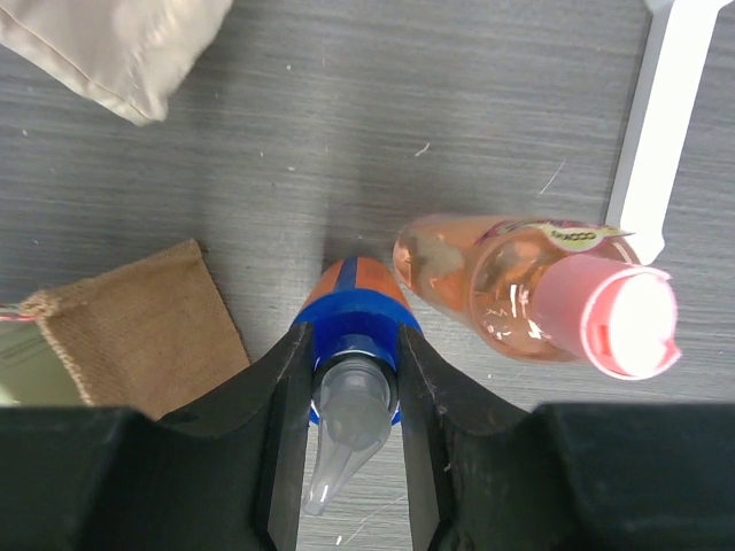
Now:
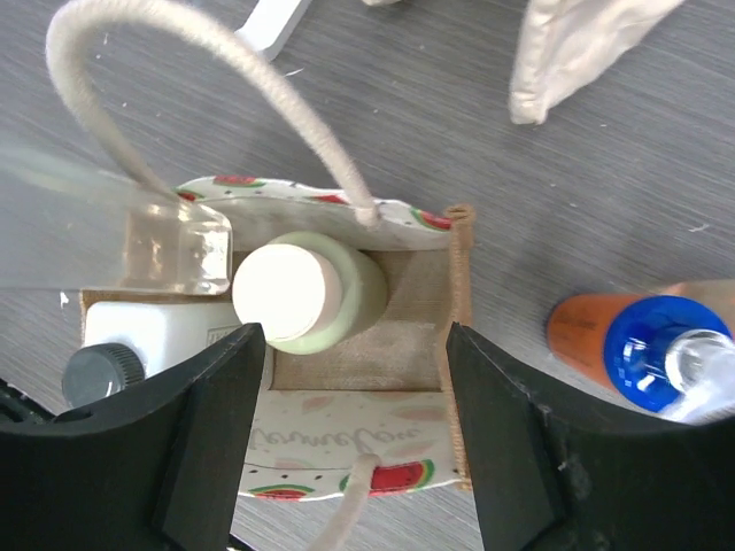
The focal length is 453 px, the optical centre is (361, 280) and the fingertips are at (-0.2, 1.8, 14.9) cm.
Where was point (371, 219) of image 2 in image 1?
out of view
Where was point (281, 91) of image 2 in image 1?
out of view
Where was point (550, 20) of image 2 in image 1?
[7, 24]
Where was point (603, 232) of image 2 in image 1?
[332, 187]
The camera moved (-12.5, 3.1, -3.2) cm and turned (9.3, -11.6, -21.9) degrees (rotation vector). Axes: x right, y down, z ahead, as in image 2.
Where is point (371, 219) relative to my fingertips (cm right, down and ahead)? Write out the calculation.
Same point in image 1: out of view, so can't triangulate
Estimated depth: about 22.8 cm
Right of the camera = (x - centre x) * depth / focal length = (371 - 361) * 22.8 / 453 = 0.5 cm
Down from the camera = (y - centre y) * depth / focal length = (219 - 280) * 22.8 / 453 = -3.1 cm
Offset = (right, down, depth) - fingertips = (0.5, -3.1, 22.8) - (-0.2, 1.8, 14.9) = (0.7, -4.9, 7.9) cm
Would the fingertips close on that exact spot? no
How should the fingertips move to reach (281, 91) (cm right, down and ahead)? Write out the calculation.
Same point in image 1: out of view, so can't triangulate
Estimated depth: about 15.5 cm
Right of the camera = (x - centre x) * depth / focal length = (281 - 361) * 15.5 / 453 = -2.7 cm
Down from the camera = (y - centre y) * depth / focal length = (91 - 280) * 15.5 / 453 = -6.5 cm
Offset = (right, down, depth) - fingertips = (-2.7, -6.5, 15.5) - (-0.2, 1.8, 14.9) = (-2.5, -8.3, 0.6) cm
Would the fingertips close on that exact spot? no
